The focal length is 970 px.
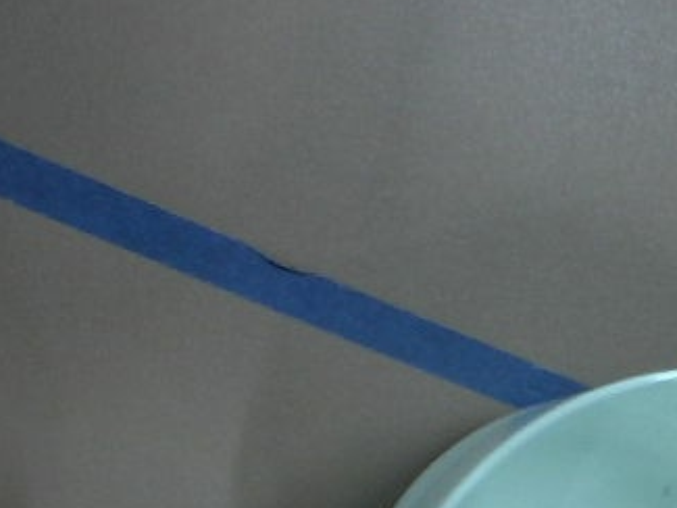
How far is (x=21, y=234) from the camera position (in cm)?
17.8

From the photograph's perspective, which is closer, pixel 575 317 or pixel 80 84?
pixel 80 84

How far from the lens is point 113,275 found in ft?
0.59

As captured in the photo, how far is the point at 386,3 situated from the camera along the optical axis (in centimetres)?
19.5

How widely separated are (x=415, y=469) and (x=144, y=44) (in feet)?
0.33

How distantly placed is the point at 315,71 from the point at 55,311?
0.07m

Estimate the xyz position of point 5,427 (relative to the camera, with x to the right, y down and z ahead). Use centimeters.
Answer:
(-6.2, 3.2, 17.6)

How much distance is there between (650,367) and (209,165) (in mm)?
102

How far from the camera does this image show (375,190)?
0.19 meters

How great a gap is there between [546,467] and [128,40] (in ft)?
0.38

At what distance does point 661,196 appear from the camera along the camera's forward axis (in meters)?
0.21

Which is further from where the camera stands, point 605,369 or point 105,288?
point 605,369

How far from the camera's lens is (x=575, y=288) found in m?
0.20

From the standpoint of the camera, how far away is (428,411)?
195 mm

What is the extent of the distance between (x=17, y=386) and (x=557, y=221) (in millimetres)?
112

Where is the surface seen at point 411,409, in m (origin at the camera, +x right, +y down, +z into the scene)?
(0.015, 0.031, 0.194)

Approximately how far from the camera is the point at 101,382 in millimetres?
181

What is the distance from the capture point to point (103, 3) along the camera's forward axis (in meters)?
0.18

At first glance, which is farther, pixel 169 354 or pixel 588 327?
pixel 588 327

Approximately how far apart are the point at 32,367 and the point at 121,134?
47 millimetres

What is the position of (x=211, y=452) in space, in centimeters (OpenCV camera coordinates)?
(-2.4, 3.8, 18.5)
